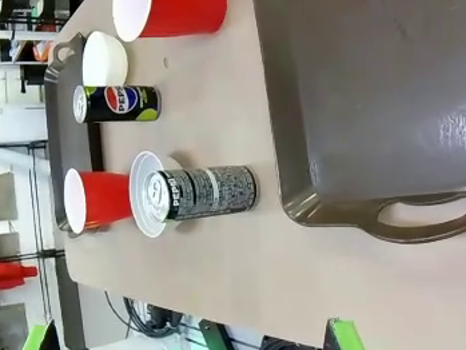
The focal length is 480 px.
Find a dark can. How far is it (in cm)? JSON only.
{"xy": [94, 103], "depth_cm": 63.0}
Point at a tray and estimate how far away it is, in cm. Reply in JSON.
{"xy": [426, 83], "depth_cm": 32.5}
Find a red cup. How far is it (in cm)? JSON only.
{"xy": [162, 0], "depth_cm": 47.4}
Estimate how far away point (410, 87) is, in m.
0.337
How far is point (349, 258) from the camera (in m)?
0.414
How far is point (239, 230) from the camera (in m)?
0.549
